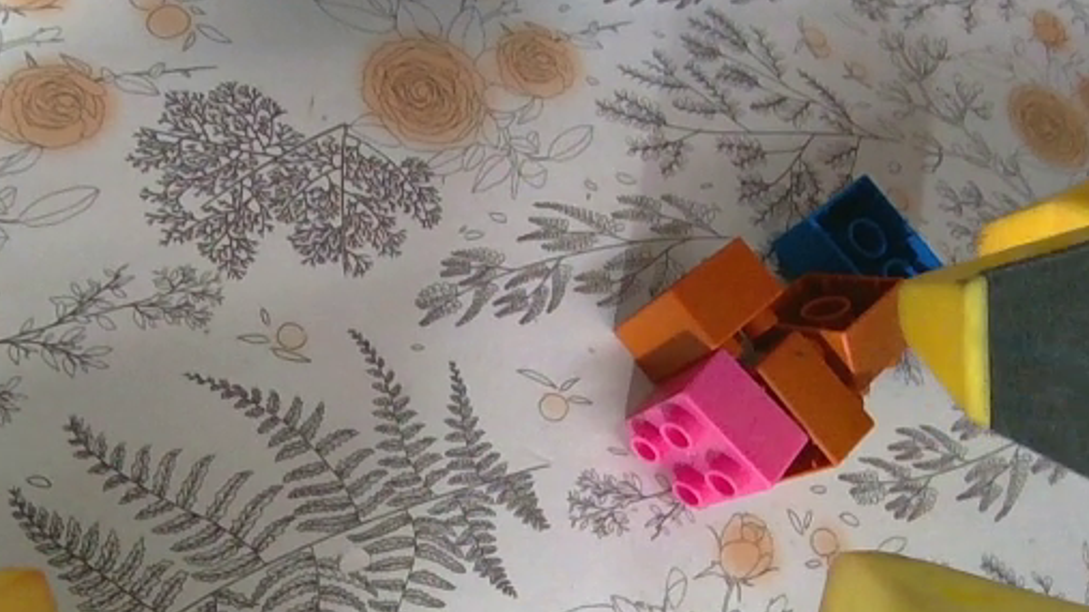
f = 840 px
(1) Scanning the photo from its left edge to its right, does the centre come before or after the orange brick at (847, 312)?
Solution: before
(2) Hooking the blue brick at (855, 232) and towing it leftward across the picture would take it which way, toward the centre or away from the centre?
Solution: toward the centre
